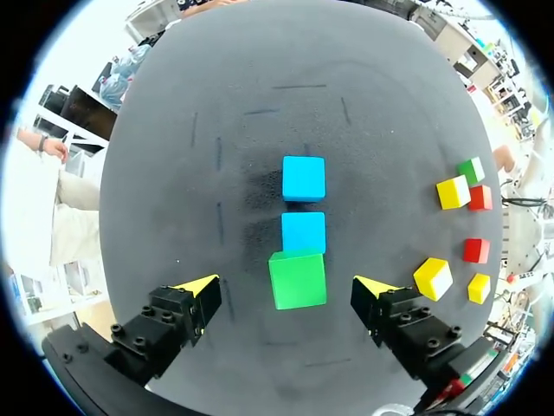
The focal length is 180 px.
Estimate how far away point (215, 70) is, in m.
0.174
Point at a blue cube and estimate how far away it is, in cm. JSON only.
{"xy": [303, 171], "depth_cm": 12.8}
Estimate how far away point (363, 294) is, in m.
0.088
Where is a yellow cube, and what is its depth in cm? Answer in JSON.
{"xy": [434, 276], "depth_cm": 11.9}
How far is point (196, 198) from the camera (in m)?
0.159
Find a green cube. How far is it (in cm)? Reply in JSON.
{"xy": [297, 270], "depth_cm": 9.6}
